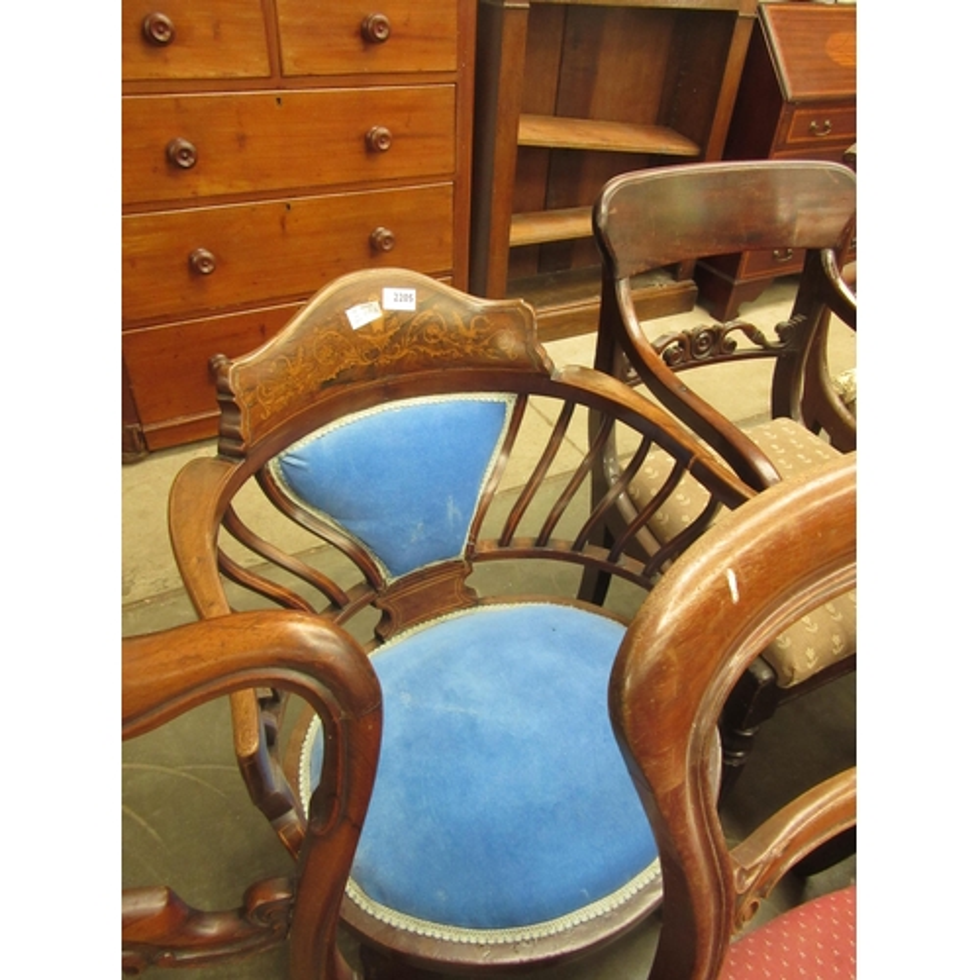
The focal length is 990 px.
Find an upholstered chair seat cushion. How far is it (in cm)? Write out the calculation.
Position in the image: (500, 779)
Endpoints: (485, 939), (512, 606)
Apparent size = √((512 - 485)² + (939 - 606)²) = 334 px
Actual size ≈ 33.1 cm
Distance = focal length × actual size / apparent size = 990 × 33.1 / 334 = 98.1 cm
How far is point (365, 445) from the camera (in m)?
1.040
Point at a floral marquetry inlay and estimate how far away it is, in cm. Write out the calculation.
Position in the image: (371, 347)
Endpoints: (218, 387), (528, 308)
Apparent size = √((528 - 218)² + (387 - 308)²) = 320 px
Actual size ≈ 32.5 cm
Distance = focal length × actual size / apparent size = 990 × 32.5 / 320 = 100.5 cm
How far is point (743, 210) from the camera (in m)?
1.345
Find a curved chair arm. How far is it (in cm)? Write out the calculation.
Position in the image: (212, 604)
Endpoints: (185, 467), (294, 855)
Apparent size = √((294 - 185)² + (855 - 467)²) = 403 px
Actual size ≈ 35.7 cm
Distance = focal length × actual size / apparent size = 990 × 35.7 / 403 = 87.7 cm
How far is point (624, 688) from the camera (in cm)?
58.6
